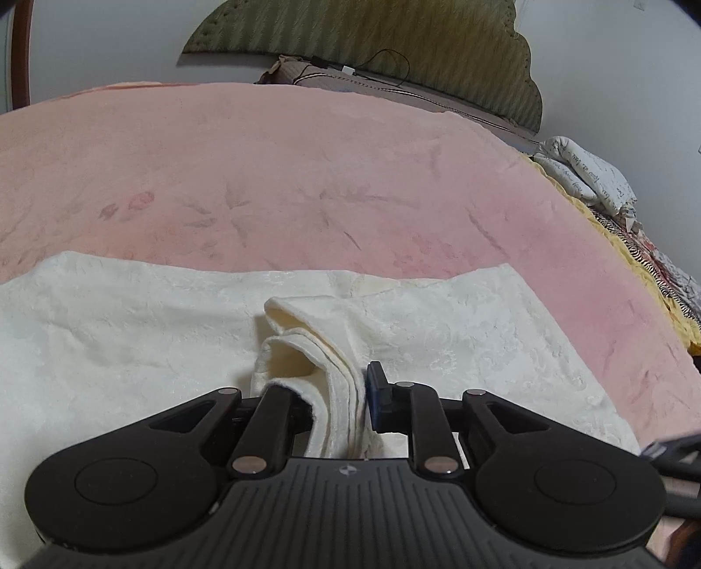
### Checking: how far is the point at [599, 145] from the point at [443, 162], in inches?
I'd say 64.1 in.

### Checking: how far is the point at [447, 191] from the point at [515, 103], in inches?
I'd say 65.6 in.

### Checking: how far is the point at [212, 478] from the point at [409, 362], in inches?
I'd say 5.2 in.

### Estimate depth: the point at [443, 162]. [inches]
Approximately 18.1 in.

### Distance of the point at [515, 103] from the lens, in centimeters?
The depth is 146.9 cm.

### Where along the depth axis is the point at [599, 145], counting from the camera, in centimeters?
Close to 129.2 cm.

